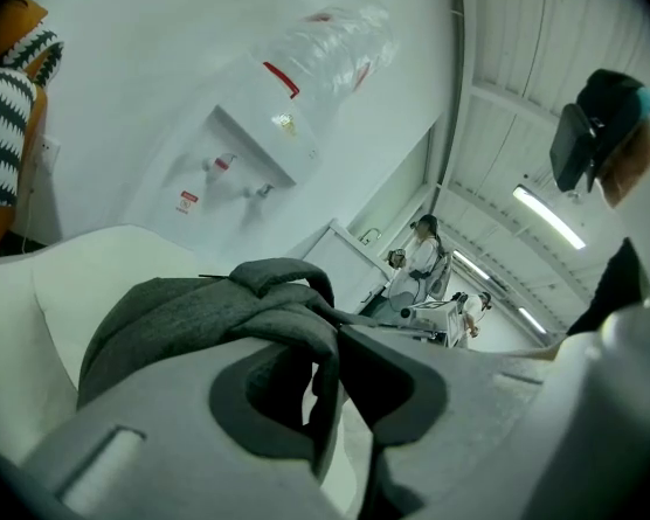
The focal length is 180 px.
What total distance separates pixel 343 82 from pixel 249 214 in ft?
1.331

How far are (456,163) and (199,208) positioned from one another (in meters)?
3.293

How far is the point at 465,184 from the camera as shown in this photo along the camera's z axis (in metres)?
2.353

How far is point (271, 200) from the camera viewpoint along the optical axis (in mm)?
393

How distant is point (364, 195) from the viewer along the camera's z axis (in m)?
1.276

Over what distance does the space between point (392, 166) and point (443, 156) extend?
1567 millimetres

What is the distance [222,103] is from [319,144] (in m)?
0.612

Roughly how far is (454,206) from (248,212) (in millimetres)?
4071

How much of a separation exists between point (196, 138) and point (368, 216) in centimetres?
196.3

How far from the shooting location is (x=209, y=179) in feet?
0.882

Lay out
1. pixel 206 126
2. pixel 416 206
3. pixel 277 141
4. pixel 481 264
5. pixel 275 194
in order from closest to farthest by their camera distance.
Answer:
pixel 206 126 < pixel 277 141 < pixel 275 194 < pixel 416 206 < pixel 481 264

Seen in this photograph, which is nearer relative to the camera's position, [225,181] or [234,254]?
[225,181]

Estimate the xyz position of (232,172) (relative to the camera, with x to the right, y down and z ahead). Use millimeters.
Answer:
(-175, -161, 284)

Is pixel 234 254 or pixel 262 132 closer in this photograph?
pixel 262 132

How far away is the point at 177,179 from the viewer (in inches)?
8.98

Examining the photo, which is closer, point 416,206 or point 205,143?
point 205,143

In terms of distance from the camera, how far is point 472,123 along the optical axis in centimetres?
136.8

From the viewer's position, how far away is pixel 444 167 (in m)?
2.285

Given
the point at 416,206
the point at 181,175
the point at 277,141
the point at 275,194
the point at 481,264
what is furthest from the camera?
the point at 481,264

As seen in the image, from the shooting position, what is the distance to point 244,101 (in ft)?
0.651

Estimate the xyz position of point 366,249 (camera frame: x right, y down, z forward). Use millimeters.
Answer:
(255, -63, 1064)

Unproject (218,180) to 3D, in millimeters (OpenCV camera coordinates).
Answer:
(-202, -145, 281)

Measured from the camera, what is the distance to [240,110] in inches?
8.08
